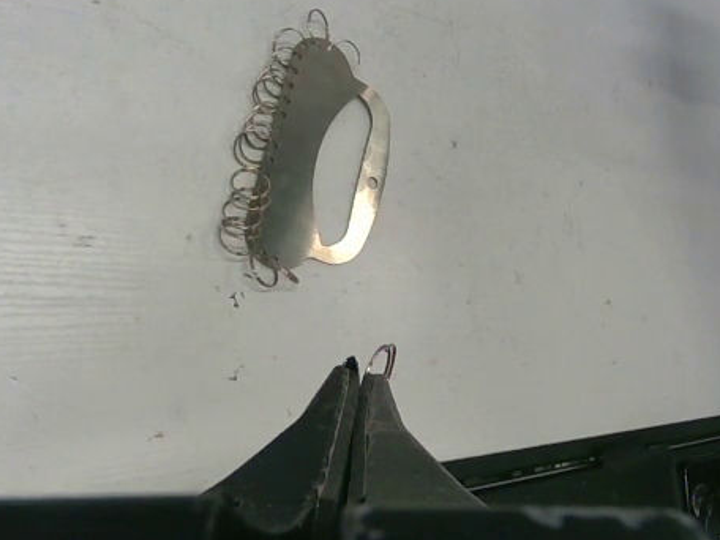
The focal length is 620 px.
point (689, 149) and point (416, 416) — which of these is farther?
point (689, 149)

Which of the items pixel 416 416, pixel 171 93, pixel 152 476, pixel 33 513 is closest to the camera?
pixel 33 513

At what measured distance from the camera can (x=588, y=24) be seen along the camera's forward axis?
0.55m

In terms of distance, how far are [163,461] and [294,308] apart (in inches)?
4.41

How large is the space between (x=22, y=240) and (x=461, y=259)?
271mm

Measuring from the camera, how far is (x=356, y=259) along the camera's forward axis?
397mm

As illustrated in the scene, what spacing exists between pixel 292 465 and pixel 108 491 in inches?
10.37

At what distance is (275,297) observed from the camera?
0.37 m

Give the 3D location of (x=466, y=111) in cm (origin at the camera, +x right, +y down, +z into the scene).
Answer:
(7.9, -11.6, 46.3)

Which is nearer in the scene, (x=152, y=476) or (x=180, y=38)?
(x=152, y=476)

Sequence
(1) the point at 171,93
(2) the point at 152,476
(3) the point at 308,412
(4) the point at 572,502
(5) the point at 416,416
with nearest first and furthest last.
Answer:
(3) the point at 308,412 → (2) the point at 152,476 → (1) the point at 171,93 → (5) the point at 416,416 → (4) the point at 572,502

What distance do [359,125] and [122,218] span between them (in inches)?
6.43

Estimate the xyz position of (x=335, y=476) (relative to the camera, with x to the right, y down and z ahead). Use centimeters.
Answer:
(-0.3, 2.8, 8.4)

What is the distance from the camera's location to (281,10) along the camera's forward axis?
40.0 centimetres

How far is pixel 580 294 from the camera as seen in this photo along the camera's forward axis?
49.4 cm

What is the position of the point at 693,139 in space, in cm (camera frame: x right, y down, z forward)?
(32.8, -12.8, 60.4)

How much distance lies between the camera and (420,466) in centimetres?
8.6

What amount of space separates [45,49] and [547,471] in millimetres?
418

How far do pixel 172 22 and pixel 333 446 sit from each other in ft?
1.09

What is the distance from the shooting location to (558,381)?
46.8 centimetres

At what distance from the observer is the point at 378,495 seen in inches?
2.98

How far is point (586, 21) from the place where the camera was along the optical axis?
0.55 metres

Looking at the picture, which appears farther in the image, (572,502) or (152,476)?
(572,502)
